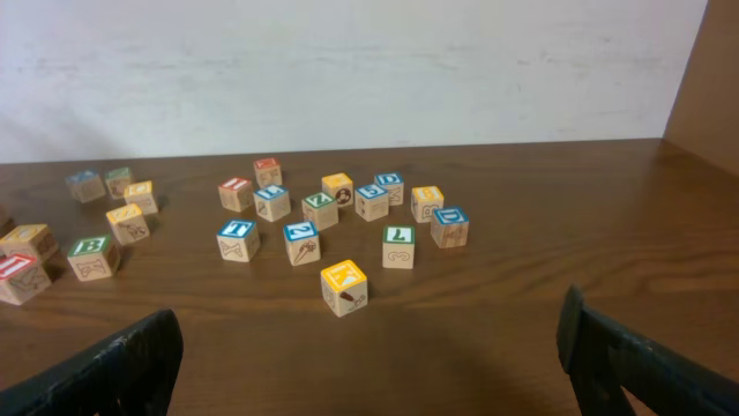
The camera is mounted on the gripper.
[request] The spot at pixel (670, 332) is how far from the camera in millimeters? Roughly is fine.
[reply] Depth: 293 millimeters.
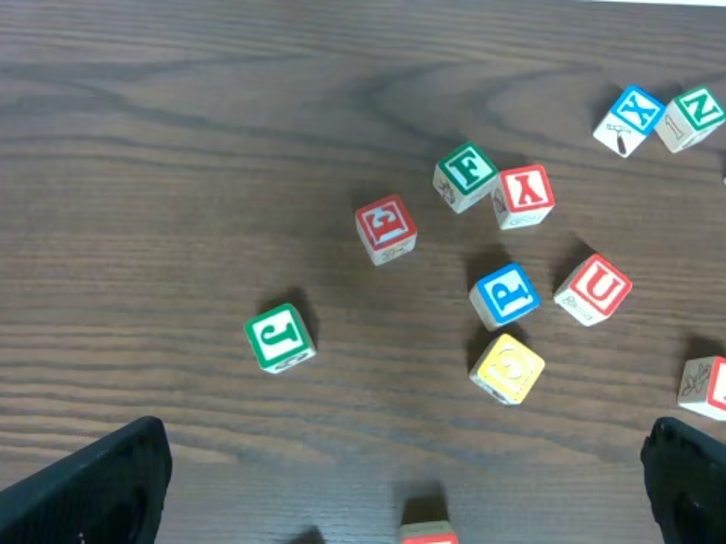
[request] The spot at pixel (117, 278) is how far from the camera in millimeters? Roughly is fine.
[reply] Depth: 334 millimeters.
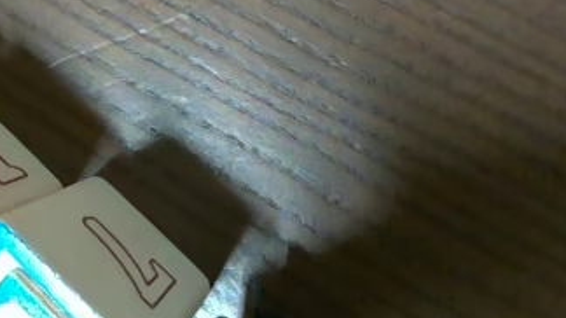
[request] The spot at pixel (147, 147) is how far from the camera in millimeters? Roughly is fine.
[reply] Depth: 99 millimeters.
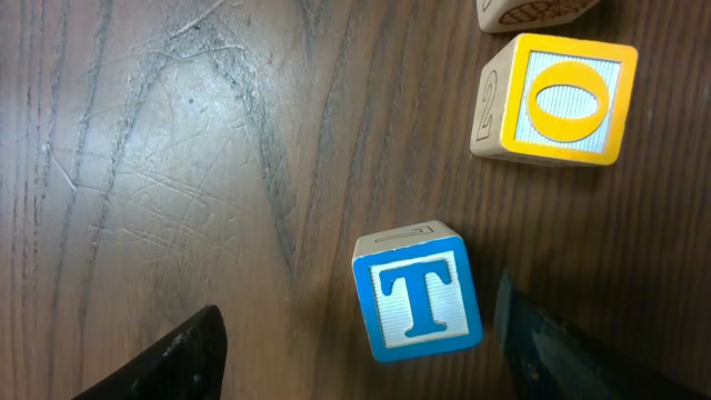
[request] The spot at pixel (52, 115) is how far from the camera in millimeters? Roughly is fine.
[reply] Depth: 129 millimeters.
